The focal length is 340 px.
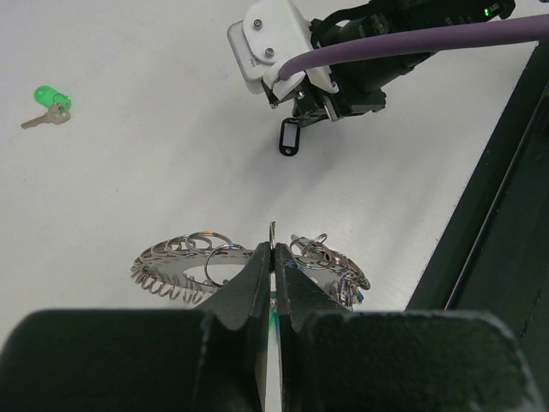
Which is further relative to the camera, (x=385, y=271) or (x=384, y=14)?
(x=385, y=271)

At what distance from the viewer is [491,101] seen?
1.312 ft

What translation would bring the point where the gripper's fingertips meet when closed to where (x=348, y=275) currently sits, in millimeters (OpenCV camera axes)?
(42, 19, 40)

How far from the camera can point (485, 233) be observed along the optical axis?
341 millimetres

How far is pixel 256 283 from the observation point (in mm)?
96

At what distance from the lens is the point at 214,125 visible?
0.380 metres

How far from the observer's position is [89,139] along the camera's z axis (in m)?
0.370

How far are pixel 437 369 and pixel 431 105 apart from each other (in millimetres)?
427

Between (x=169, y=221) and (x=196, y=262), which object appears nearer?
(x=196, y=262)

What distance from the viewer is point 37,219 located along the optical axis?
1.097ft

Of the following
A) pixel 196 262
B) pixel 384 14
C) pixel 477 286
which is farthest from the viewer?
pixel 477 286

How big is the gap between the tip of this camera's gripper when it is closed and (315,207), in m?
0.201

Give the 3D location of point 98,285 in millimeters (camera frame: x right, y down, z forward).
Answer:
(-167, 69, 312)

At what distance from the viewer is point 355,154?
36.9cm

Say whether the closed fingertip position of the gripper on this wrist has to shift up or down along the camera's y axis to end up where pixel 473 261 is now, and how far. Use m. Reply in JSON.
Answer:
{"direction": "down", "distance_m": 0.032}

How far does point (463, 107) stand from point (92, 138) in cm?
42.9

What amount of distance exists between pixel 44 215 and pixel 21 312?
95mm

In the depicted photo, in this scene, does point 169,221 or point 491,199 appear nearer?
point 169,221

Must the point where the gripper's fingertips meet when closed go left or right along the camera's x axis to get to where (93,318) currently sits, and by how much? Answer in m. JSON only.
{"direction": "left", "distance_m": 0.017}

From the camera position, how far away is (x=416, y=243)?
1.095ft

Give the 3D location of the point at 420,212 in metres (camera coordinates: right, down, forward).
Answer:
(0.149, 0.001, 0.346)

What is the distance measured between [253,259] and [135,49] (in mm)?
409

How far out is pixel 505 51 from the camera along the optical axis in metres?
0.428

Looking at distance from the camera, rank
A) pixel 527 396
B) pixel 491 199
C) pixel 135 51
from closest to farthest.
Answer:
pixel 527 396
pixel 491 199
pixel 135 51

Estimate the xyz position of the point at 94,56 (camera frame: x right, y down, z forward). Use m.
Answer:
(-0.226, -0.193, 0.414)

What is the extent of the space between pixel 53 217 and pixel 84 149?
8.1cm

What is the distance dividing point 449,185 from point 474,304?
0.124 meters
